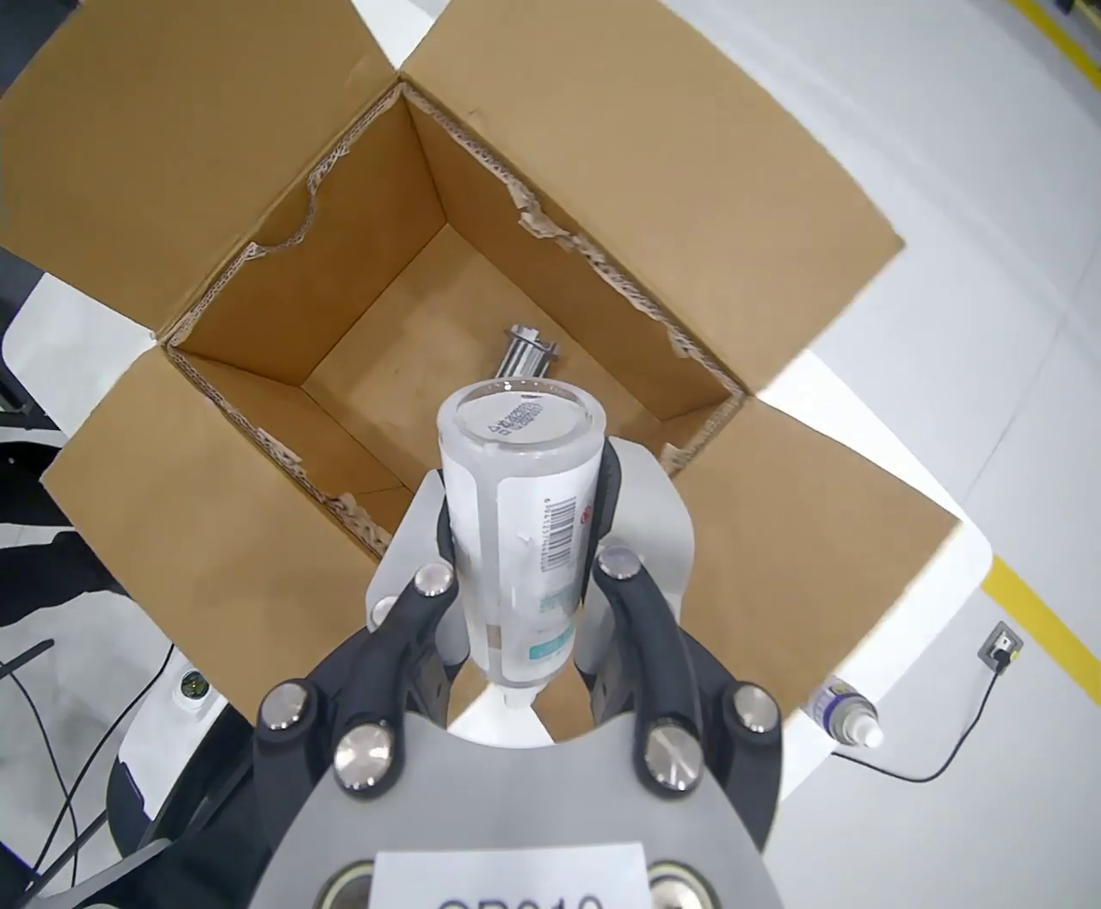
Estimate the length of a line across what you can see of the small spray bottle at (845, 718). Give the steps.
Real size ≈ 4.3 cm
Opposite edges: (830, 736), (866, 697)
Size in the image = √((866 - 830)² + (736 - 697)²) = 53 px
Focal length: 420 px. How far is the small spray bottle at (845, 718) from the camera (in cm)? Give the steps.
Distance from the camera = focal length · real size / size in the image = 420 · 4.3 / 53 = 34.1 cm
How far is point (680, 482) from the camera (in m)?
0.25
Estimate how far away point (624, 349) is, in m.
0.33
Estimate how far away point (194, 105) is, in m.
0.19
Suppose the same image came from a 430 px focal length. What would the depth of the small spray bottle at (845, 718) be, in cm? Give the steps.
Distance from the camera = focal length · real size / size in the image = 430 · 4.3 / 53 = 34.9 cm
